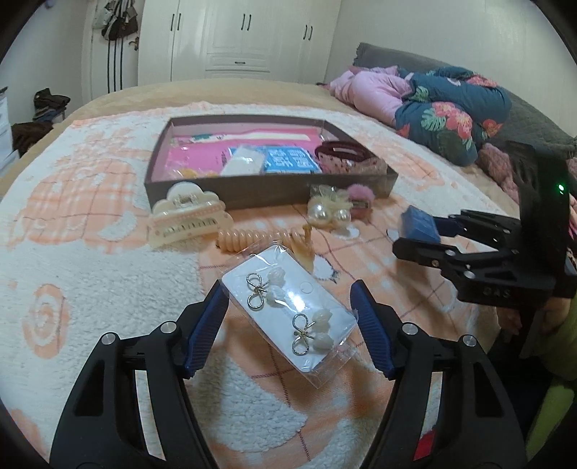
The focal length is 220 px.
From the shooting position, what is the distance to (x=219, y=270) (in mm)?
150

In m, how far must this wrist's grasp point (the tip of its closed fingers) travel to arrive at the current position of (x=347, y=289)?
0.053

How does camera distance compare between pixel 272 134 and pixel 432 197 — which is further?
pixel 272 134

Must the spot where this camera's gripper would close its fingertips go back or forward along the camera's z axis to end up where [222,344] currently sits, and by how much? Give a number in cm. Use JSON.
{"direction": "back", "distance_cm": 1.8}

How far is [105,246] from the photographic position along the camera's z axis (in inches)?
5.64

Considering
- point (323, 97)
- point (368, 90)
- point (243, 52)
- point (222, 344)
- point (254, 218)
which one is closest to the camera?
point (222, 344)

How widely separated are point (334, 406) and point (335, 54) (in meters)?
3.190

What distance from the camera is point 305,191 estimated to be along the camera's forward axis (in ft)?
0.754

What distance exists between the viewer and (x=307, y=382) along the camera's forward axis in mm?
103

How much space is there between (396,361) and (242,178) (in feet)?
0.585

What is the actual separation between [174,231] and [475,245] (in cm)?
36.7

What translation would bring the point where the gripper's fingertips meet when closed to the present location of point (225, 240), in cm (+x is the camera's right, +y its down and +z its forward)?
(-4.7, -2.7, 3.3)

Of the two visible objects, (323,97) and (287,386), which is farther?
(323,97)

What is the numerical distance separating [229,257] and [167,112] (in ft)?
1.601

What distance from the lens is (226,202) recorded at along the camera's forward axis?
0.669ft

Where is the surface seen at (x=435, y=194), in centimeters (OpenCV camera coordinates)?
(26.2, -6.3, 33.0)

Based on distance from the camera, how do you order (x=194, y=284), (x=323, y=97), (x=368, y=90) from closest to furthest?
(x=194, y=284) < (x=368, y=90) < (x=323, y=97)

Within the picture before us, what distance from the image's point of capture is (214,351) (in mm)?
108

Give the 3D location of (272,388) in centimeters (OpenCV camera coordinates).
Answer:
(-0.8, 8.5, 9.8)

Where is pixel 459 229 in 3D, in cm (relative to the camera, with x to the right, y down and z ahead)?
(16.1, 0.0, 16.4)

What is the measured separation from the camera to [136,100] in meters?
0.618

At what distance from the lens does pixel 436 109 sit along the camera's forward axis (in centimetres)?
56.6

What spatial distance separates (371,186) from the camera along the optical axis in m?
0.260

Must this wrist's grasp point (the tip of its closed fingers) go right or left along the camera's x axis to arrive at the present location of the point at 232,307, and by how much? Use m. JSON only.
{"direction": "left", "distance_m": 0.035}

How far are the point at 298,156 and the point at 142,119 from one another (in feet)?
1.303

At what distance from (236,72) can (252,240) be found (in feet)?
8.839

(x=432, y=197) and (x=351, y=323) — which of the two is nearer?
(x=351, y=323)
